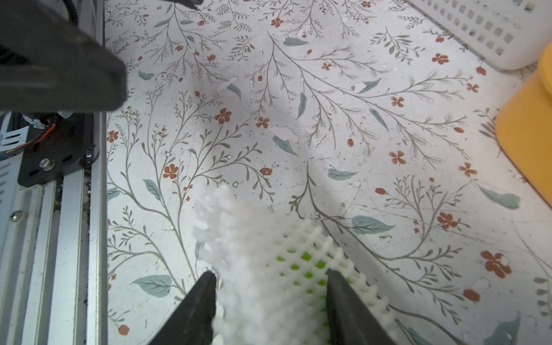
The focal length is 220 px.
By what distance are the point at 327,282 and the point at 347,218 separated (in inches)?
3.74

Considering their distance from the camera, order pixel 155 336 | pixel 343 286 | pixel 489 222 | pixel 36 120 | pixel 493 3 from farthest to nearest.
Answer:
pixel 36 120 > pixel 493 3 > pixel 489 222 > pixel 343 286 > pixel 155 336

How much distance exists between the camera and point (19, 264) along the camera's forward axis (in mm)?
187

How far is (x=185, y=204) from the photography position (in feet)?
0.656

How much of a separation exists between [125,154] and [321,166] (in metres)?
0.208

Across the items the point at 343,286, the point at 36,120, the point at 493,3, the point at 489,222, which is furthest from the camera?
the point at 36,120

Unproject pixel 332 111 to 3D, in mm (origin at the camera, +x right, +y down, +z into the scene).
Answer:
(59, -60, 226)

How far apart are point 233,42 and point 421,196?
0.918 feet

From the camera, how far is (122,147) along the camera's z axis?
234 millimetres

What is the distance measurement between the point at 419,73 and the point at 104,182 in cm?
35.2

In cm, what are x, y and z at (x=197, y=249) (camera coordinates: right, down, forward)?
(-6.6, 6.0, 18.2)

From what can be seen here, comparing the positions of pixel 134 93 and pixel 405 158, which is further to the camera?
pixel 134 93

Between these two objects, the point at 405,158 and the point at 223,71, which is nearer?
the point at 405,158

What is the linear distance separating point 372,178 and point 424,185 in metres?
0.042

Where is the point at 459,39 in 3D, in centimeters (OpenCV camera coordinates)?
(21.6, -14.6, 25.2)

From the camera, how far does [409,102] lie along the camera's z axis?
8.75 inches

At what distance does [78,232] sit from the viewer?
0.198 meters

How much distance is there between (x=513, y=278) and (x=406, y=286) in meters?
0.071

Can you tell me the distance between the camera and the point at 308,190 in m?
0.194

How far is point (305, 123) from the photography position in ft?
0.733

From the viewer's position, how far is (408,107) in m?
0.220

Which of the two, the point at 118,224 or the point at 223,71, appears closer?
the point at 118,224

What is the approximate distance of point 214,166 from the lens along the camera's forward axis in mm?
213
